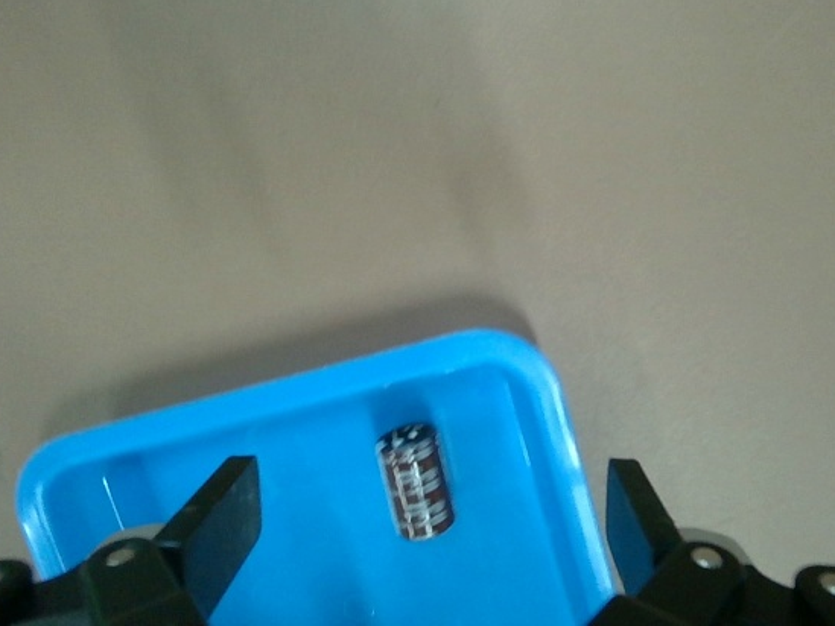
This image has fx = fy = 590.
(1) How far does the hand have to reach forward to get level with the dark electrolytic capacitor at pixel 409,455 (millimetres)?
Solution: 101 millimetres
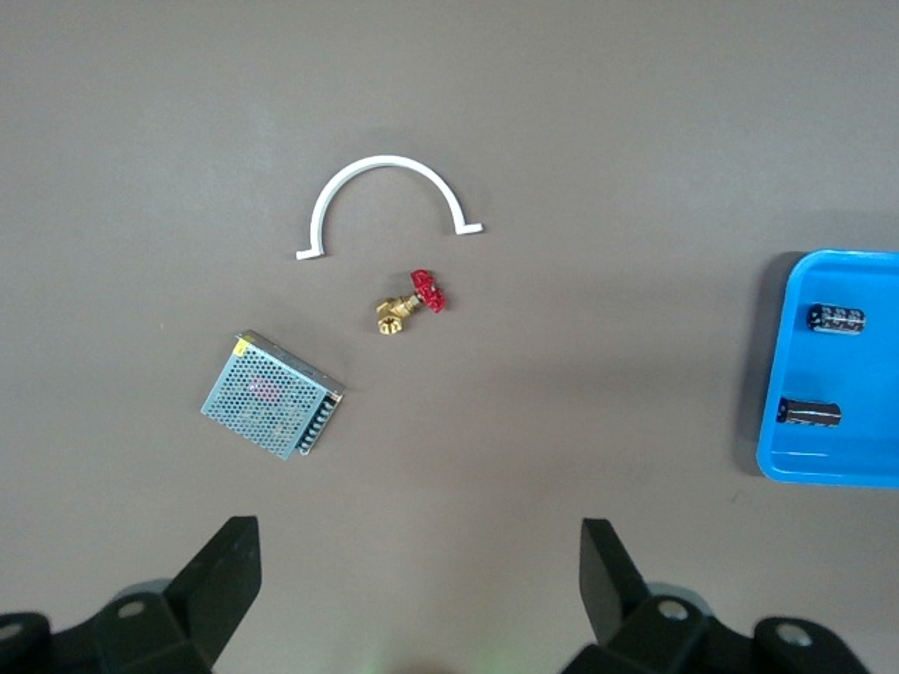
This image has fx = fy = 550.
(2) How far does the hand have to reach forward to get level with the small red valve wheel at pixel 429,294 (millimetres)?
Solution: 407 millimetres
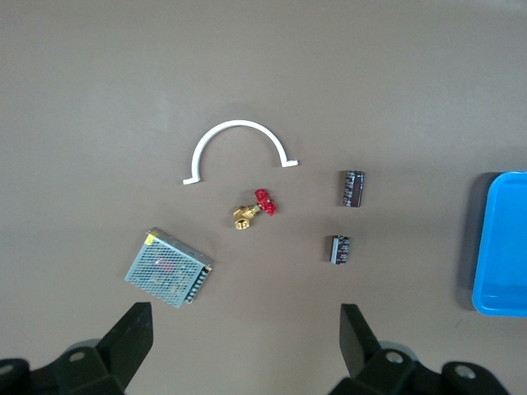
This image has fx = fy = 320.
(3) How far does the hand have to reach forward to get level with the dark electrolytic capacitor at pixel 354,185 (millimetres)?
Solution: 383 millimetres
